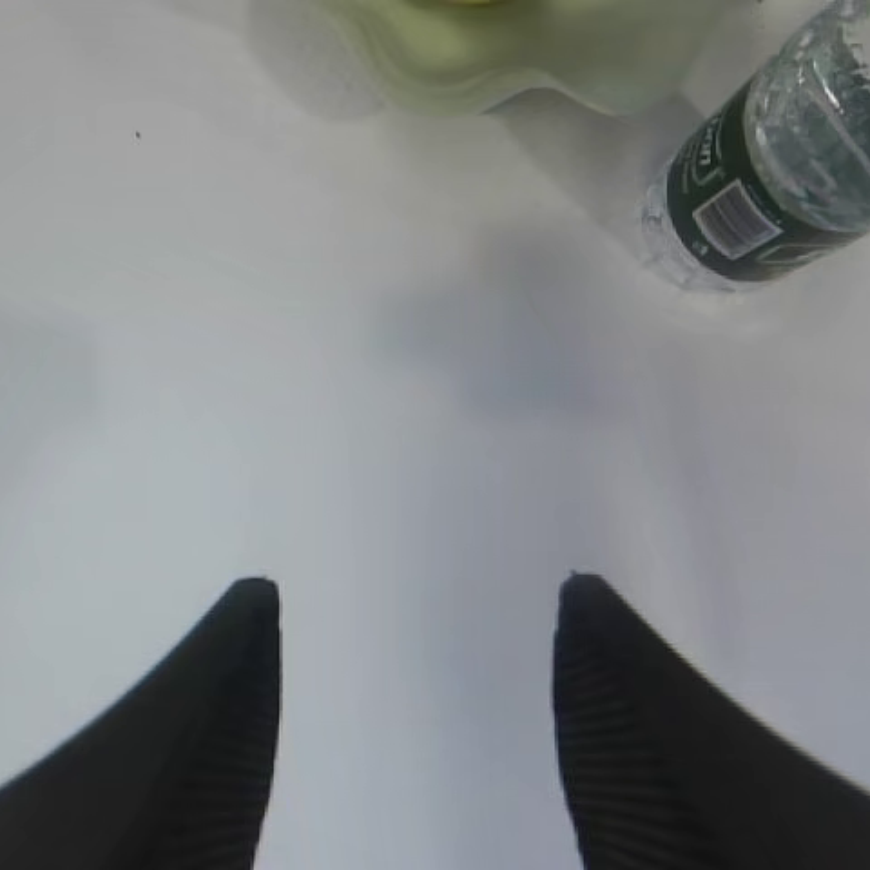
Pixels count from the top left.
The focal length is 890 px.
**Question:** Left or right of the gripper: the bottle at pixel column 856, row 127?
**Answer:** From what I can see, right.

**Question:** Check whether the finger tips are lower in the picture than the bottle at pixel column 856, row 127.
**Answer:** Yes.

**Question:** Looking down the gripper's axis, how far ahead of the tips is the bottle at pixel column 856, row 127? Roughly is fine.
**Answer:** About 5 inches, forward only.

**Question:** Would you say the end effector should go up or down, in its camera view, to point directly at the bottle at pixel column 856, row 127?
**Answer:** Should be up.

